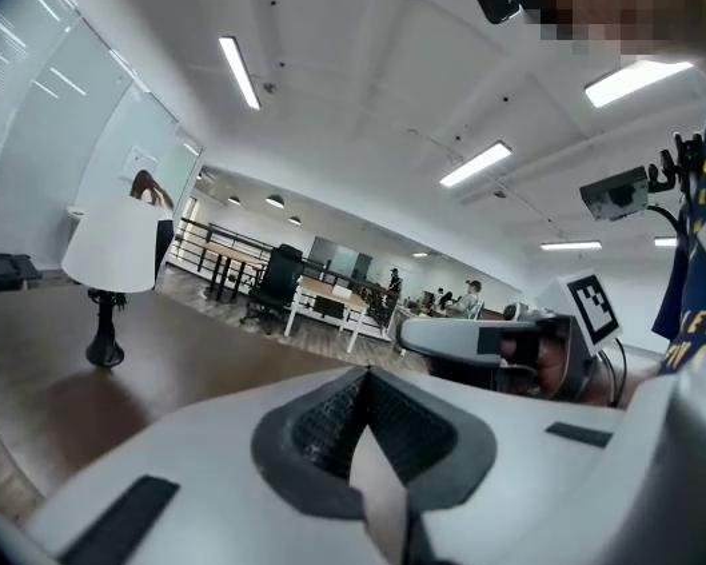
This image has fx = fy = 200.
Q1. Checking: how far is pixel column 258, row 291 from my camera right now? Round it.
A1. approximately 2.58 m

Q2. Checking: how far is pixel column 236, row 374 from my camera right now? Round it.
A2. approximately 0.51 m

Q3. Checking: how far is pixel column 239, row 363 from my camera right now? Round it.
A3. approximately 0.56 m

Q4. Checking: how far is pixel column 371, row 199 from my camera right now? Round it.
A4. approximately 3.57 m

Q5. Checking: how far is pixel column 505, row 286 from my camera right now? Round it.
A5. approximately 4.72 m

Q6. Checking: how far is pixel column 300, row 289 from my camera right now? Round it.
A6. approximately 2.56 m

